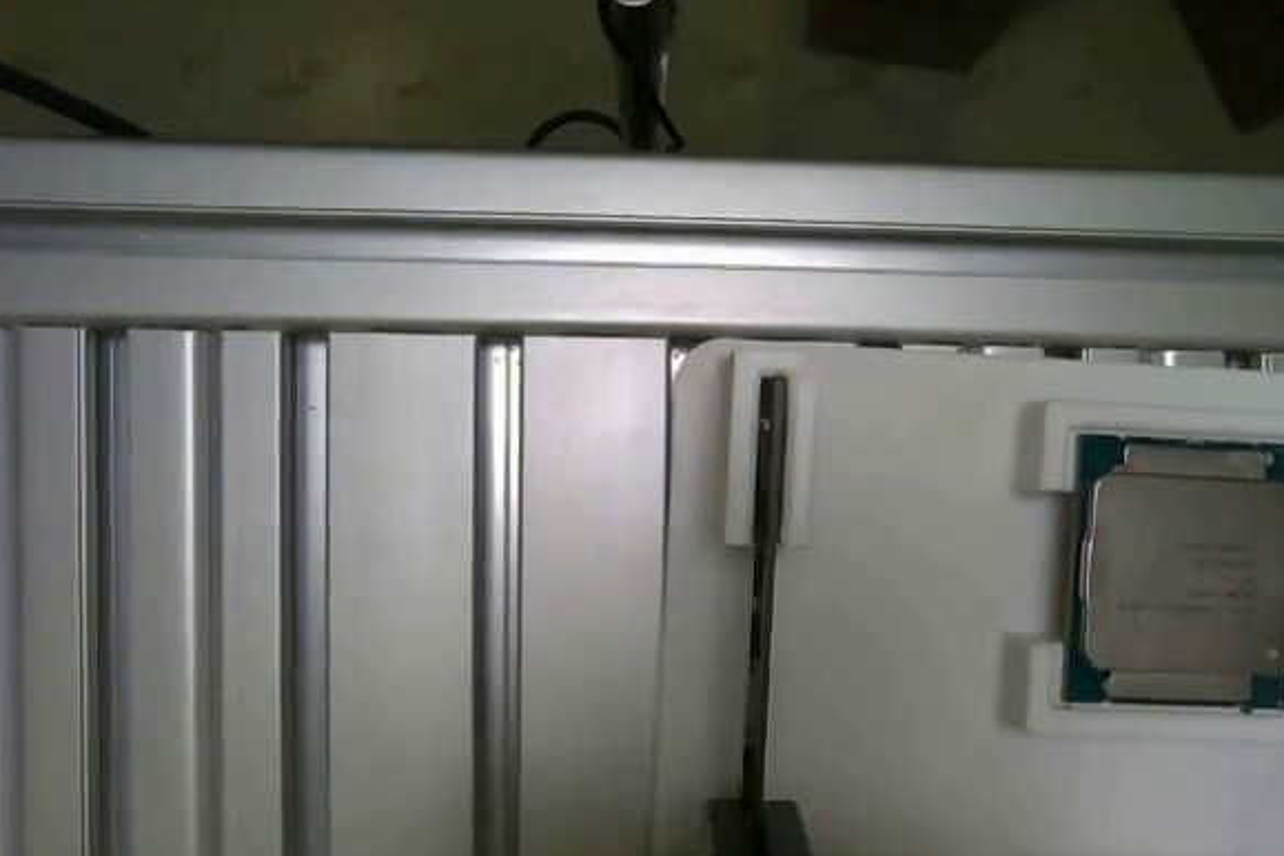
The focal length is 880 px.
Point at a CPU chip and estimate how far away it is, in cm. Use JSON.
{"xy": [1185, 599], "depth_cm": 16.7}
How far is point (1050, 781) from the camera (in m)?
0.178
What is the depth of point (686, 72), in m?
1.045
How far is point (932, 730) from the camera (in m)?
0.177
